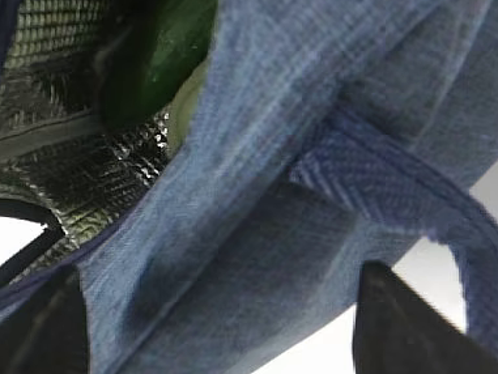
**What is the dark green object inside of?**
A blue fabric bag

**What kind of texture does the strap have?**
The strap has a ribbed, woven texture.

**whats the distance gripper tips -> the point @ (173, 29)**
The fingertips are 15.3 centimetres from the point @ (173, 29).

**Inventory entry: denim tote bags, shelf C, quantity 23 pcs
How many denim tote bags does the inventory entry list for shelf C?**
23 pcs

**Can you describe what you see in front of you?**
A blue fabric bag with a strap fills most of the close-up view, lying at a slant over a white surface. At the upper left, a smooth dark green object and a paler green one show past the edge of the fabric. Dark, blurry gripper parts appear along the lower edge.

